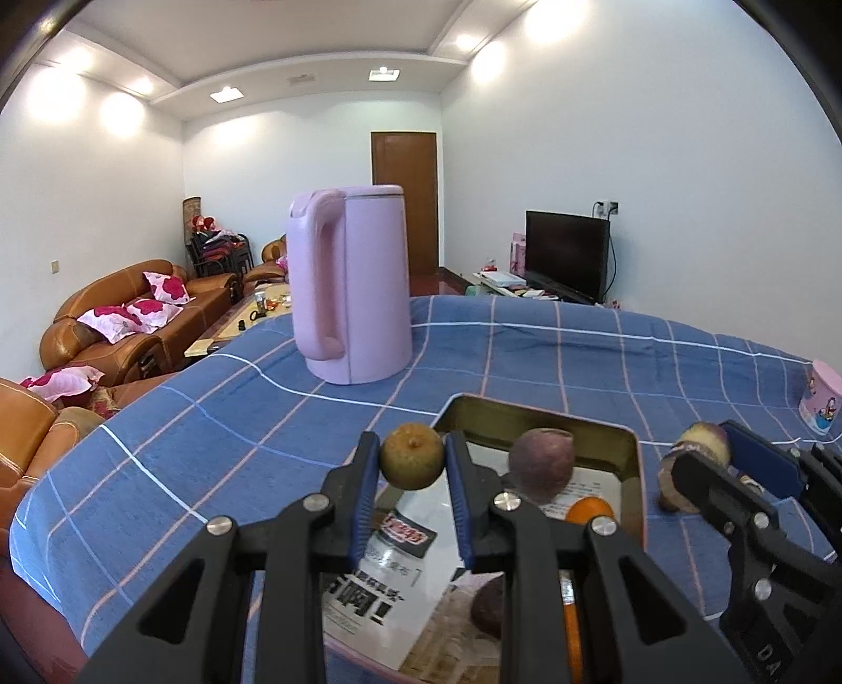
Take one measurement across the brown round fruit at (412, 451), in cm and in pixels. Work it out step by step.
Actual size ≈ 2.5 cm
Opposite edges: (412, 423), (412, 490)
Size in pixels = 490 − 423 = 67 px
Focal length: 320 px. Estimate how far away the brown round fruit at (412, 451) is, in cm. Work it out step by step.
Distance from the camera = focal length × actual size / size in pixels = 320 × 2.5 / 67 = 11.9 cm
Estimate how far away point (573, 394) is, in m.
0.318
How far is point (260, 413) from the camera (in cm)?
29.5
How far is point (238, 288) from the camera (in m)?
3.011
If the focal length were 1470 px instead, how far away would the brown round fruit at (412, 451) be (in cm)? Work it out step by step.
Distance from the camera = focal length × actual size / size in pixels = 1470 × 2.5 / 67 = 54.9 cm
